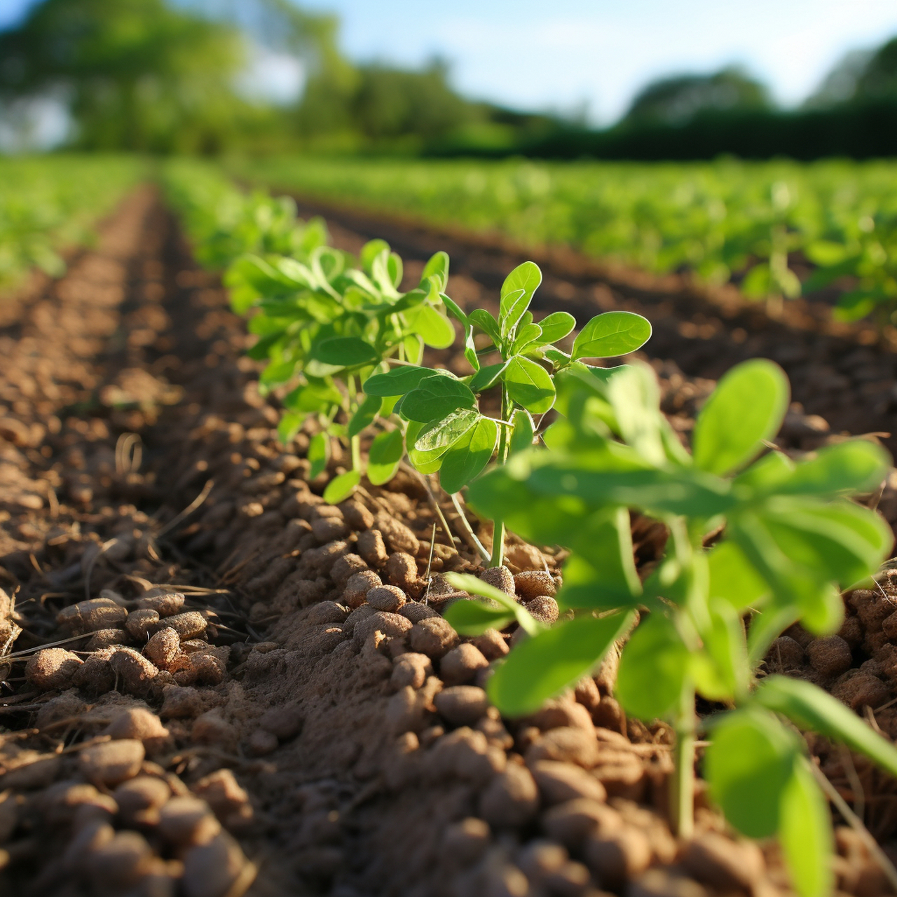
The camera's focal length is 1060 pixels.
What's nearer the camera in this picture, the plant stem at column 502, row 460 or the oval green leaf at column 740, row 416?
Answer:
The oval green leaf.
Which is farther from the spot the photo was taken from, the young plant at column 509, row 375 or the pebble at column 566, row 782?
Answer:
The young plant.
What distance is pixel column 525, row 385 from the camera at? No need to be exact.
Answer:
36 cm.
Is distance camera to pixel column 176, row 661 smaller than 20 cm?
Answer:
No.
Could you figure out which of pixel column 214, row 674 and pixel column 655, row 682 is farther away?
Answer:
Pixel column 214, row 674.
